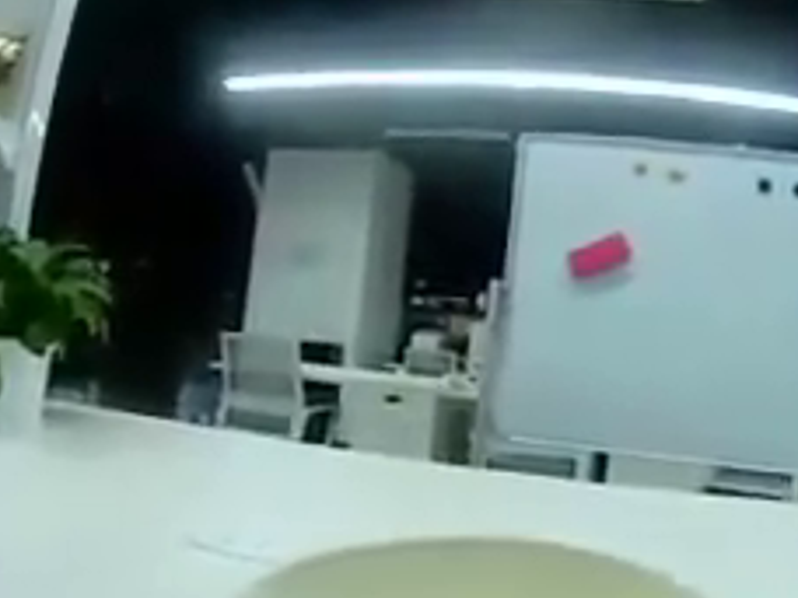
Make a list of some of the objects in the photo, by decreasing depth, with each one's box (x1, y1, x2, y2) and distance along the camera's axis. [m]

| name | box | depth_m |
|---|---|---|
| white cabinet | [242, 150, 413, 364] | 6.091 |
| white office chair | [217, 332, 332, 441] | 3.475 |
| white cabinet | [340, 381, 472, 462] | 3.315 |

